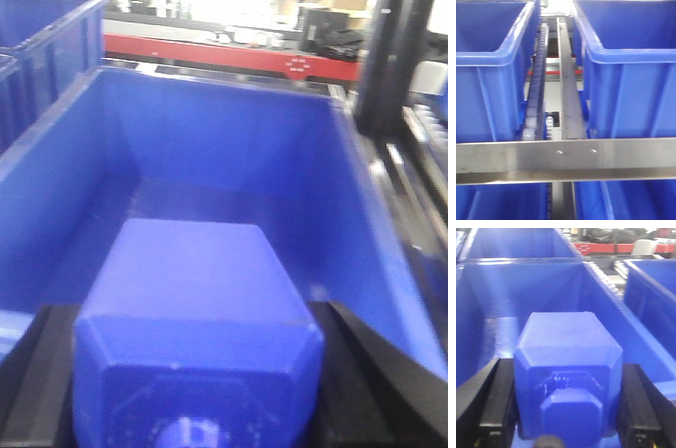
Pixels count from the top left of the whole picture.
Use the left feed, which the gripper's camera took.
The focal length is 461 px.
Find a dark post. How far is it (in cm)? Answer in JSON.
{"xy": [390, 65], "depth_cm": 89.3}
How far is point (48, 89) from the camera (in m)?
0.795
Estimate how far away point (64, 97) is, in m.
0.551
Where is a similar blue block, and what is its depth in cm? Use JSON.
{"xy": [189, 281], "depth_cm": 8.6}
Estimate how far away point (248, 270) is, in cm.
9.2
